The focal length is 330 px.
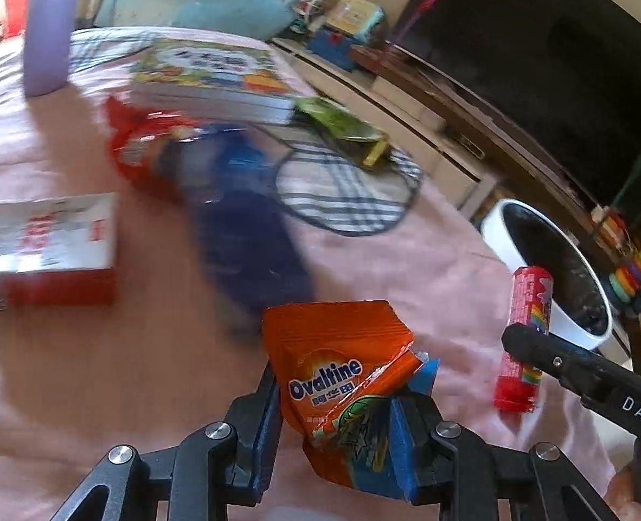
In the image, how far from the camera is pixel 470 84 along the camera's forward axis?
1.059 metres

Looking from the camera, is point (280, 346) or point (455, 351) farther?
point (455, 351)

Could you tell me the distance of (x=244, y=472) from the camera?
67mm

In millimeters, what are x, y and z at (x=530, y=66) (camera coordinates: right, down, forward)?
(726, -689, 889)

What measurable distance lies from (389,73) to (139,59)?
997mm

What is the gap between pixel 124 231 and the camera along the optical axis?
176mm

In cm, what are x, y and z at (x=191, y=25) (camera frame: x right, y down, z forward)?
(-51.6, -94.2, 106.0)

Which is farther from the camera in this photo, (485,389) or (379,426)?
(485,389)

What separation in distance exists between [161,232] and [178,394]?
0.320 ft

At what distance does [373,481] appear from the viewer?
0.311ft

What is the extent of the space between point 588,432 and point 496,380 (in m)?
0.123

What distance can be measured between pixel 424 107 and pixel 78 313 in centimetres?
120.6

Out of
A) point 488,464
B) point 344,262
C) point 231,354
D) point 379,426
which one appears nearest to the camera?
point 488,464

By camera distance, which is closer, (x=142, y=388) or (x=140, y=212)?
(x=142, y=388)

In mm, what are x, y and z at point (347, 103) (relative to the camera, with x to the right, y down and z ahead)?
(100, -605, 1219)

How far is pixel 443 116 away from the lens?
1044 mm

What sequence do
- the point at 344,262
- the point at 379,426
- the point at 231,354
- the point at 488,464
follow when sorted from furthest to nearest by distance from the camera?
the point at 344,262 → the point at 231,354 → the point at 379,426 → the point at 488,464

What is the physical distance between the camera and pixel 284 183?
25.5cm

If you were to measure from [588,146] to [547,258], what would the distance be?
0.873 m

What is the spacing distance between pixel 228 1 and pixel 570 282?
5.221 feet

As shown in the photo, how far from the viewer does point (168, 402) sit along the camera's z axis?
0.415 ft

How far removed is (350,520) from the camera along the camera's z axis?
0.116m

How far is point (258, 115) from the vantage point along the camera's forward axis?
29.4 cm
